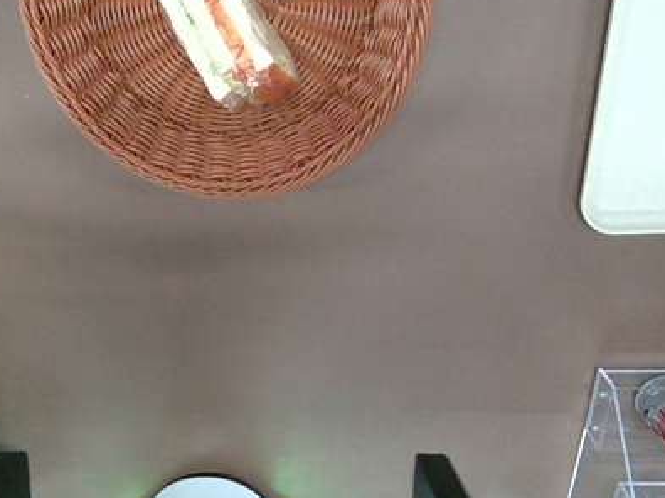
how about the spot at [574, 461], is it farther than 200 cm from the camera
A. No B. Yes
A
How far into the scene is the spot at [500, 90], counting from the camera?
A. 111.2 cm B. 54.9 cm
B
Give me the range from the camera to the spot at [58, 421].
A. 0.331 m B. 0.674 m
B
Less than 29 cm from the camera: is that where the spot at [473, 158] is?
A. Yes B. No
B
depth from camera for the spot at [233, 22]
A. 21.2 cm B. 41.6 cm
B
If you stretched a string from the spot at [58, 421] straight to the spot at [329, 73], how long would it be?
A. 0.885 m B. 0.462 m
B
